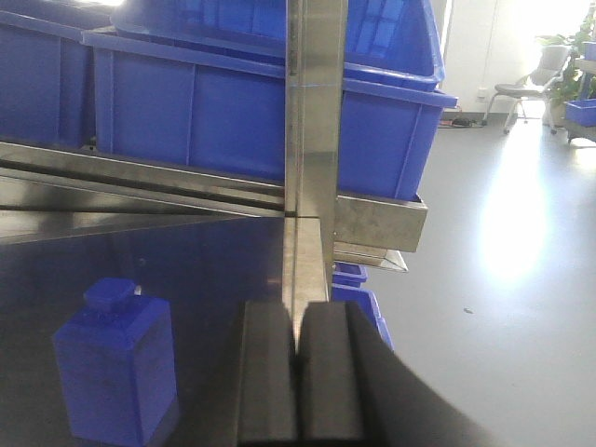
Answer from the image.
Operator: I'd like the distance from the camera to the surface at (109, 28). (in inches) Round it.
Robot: approximately 23 in
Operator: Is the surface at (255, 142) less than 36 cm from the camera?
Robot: nope
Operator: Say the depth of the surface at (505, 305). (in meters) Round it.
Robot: approximately 1.70 m
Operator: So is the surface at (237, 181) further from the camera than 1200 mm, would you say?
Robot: nope
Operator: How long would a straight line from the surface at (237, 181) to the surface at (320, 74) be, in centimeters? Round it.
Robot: approximately 17 cm
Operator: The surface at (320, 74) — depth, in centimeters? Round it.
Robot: approximately 51 cm
